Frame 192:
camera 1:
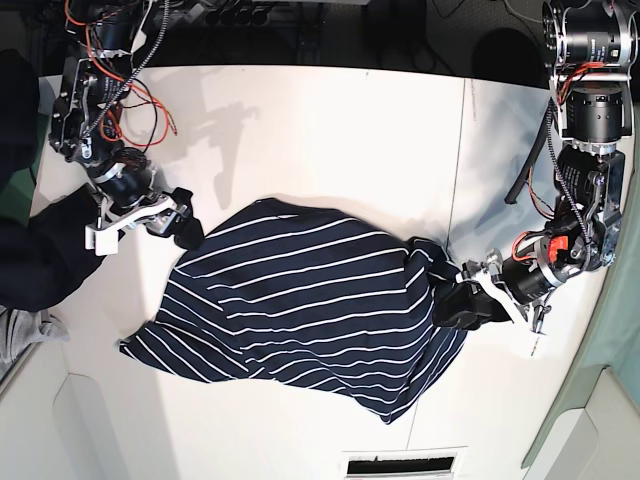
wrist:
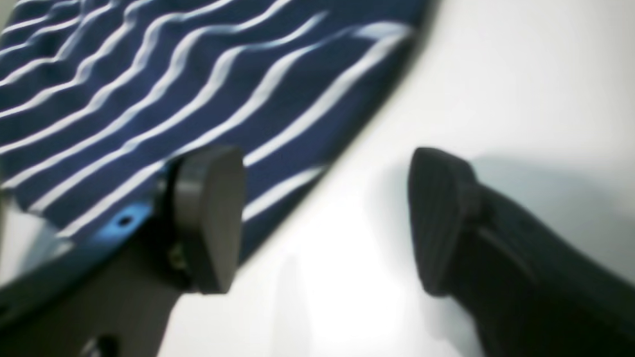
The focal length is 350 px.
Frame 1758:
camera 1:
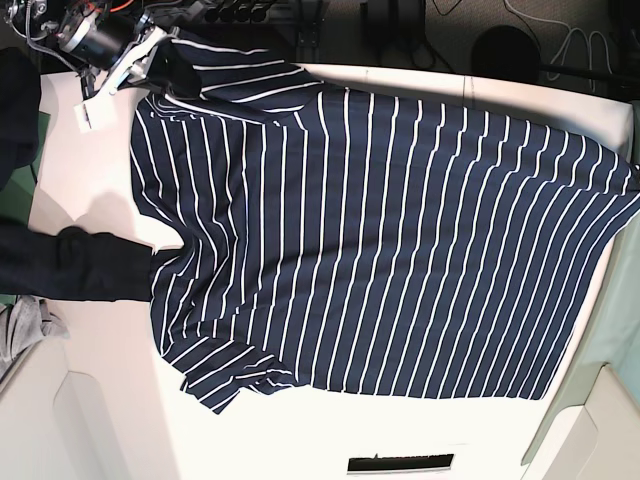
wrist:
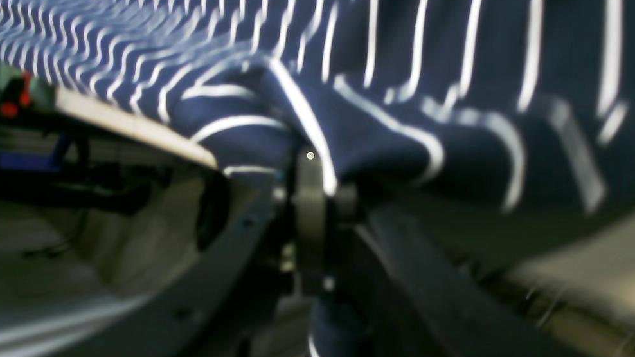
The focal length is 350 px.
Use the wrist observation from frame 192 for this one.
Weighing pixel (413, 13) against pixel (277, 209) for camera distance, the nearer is pixel (413, 13).
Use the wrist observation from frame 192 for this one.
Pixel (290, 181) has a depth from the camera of one hundred eighty-six millimetres.
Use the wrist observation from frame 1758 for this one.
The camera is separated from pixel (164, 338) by fifty-one millimetres.
